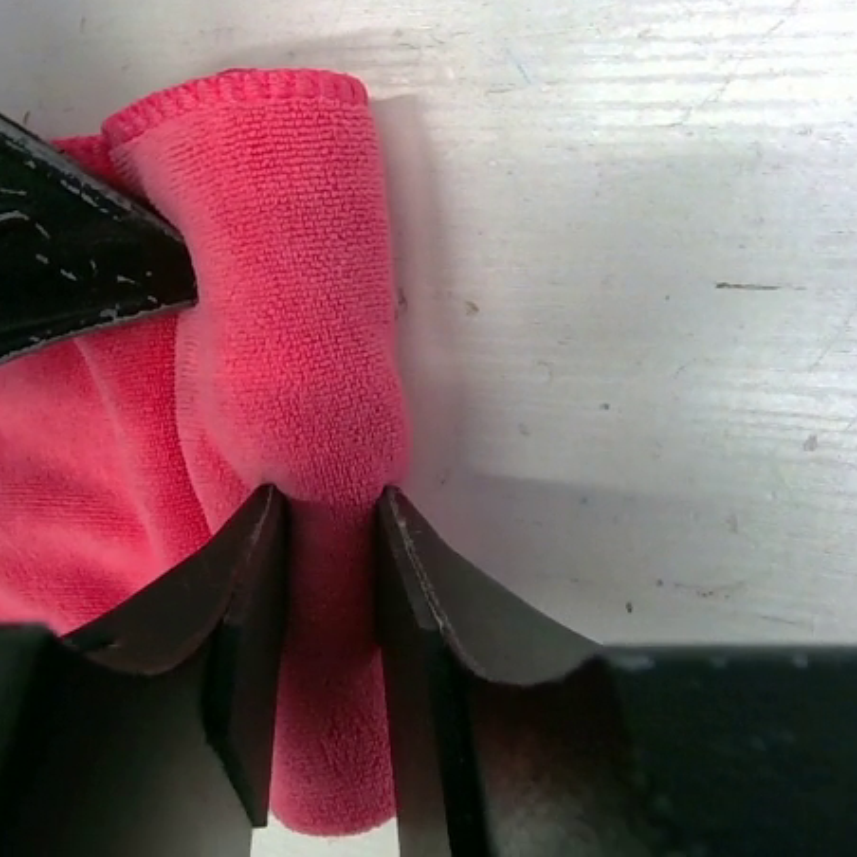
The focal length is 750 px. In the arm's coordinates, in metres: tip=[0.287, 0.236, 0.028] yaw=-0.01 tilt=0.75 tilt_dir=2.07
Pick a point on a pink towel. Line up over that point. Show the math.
Pink towel: pixel (33, 488)
Where the gripper would land: (330, 503)
Gap right in the picture ≈ -0.083 m
Gap up in the picture ≈ -0.010 m (measured parallel to the ground, though from here the point appears above the landing spot)
Picture right, in the arm's axes = (cos(yaw), sin(yaw)) = (cos(-0.01), sin(-0.01)) = (1.000, -0.010)
Picture up, in the arm's axes = (-sin(yaw), cos(yaw)) = (0.010, 1.000)
Move = gap right * picture right + gap up * picture up = -0.083 * (1.000, -0.010) + (-0.010) * (0.010, 1.000) = (-0.083, -0.009) m
Goal = tip + move = (0.287, 0.236) + (-0.083, -0.009) = (0.204, 0.227) m
Length of the move = sqrt((-0.083)^2 + (-0.009)^2) = 0.083 m
Lined up already (within 0.02 m)? 0.083 >= 0.02, so no
